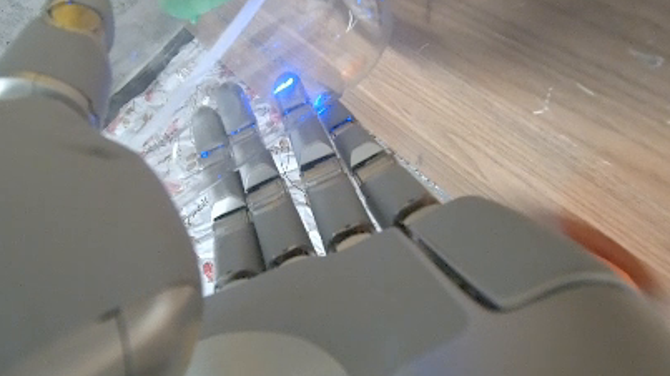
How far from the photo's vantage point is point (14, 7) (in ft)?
2.010

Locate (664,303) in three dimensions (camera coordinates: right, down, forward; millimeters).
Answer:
(155, 50, 206)

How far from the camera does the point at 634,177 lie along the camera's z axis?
156 millimetres

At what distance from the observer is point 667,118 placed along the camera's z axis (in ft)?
0.419

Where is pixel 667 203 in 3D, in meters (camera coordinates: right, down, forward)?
(0.118, 0.005, 0.154)

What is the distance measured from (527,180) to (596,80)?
0.085 metres

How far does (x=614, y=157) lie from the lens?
0.155m

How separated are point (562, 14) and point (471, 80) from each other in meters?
0.060

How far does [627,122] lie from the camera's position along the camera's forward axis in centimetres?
13.9

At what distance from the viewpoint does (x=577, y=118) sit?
0.504ft

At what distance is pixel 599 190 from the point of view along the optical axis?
17.6 cm

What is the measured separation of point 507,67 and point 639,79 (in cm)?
4.3

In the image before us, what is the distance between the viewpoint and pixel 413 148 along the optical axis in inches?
11.89

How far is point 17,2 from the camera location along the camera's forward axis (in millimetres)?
612

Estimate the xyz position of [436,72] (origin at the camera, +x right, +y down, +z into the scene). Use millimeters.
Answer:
(51, -55, 200)

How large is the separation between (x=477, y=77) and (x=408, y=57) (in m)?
0.043

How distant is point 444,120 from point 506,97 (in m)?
0.058

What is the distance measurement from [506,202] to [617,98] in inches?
4.76
